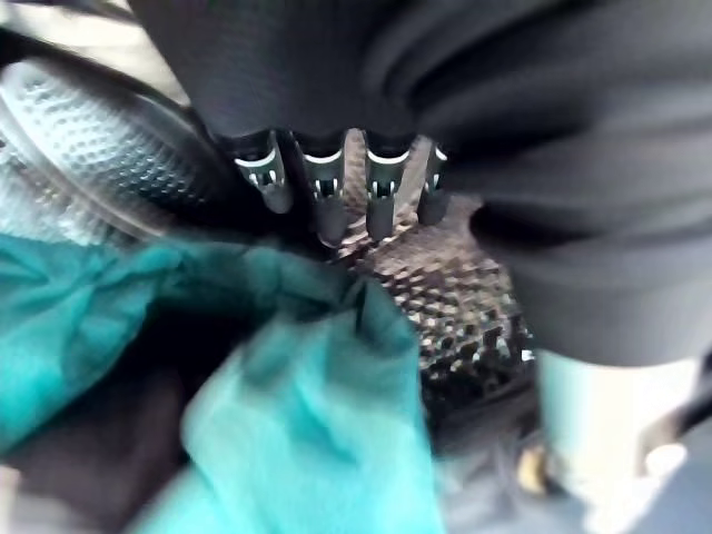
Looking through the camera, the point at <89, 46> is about 23.1 cm away.
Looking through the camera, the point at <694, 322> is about 6.3 cm away.
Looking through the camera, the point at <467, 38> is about 4.8 cm away.
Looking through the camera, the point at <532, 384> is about 17.3 cm away.
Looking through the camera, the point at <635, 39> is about 4.0 cm away.
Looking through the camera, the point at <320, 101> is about 7.5 cm away.
